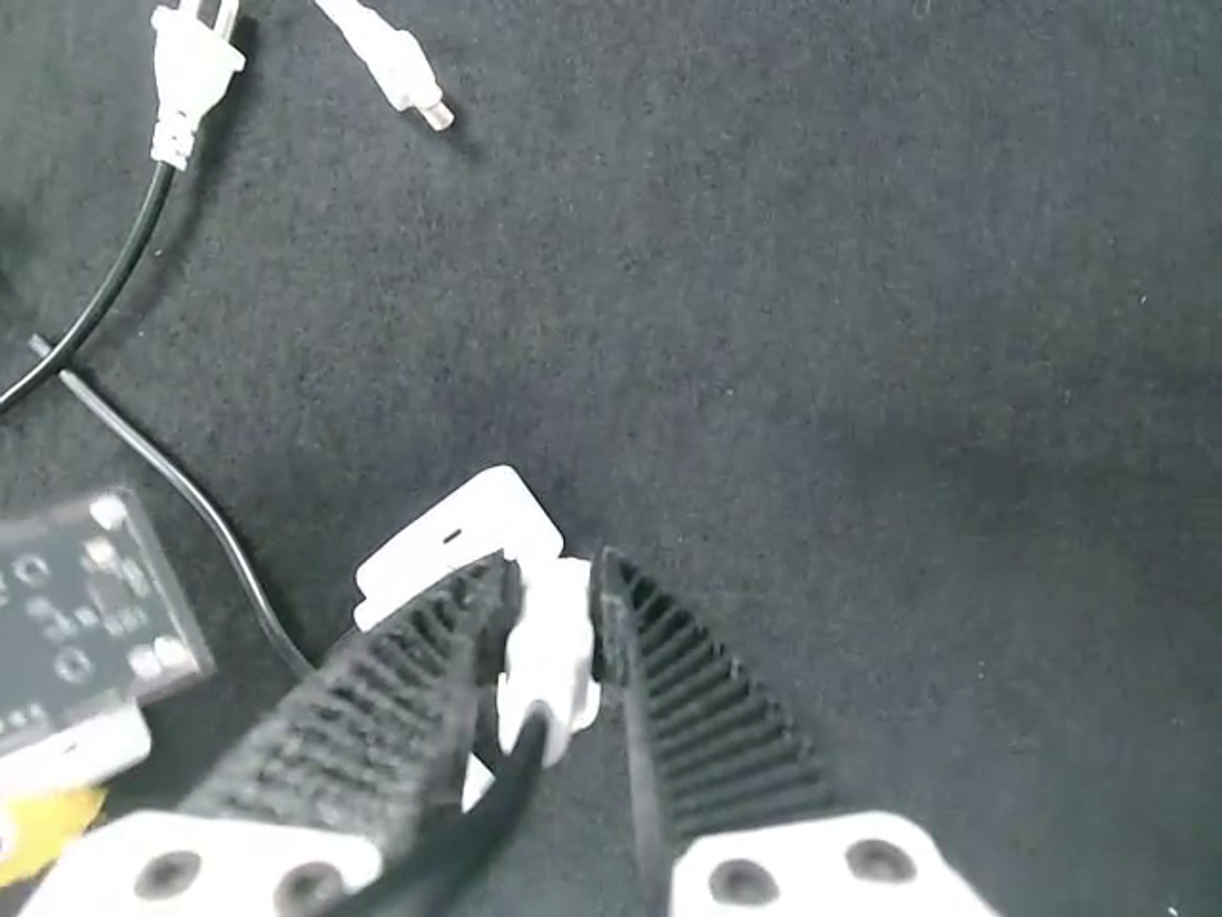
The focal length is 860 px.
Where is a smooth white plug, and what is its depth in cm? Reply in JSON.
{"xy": [388, 48], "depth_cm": 23.7}
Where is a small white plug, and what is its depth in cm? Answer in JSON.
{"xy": [197, 62], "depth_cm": 23.7}
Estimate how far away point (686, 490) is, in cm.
23.7
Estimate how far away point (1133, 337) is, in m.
0.230
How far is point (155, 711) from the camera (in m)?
0.246
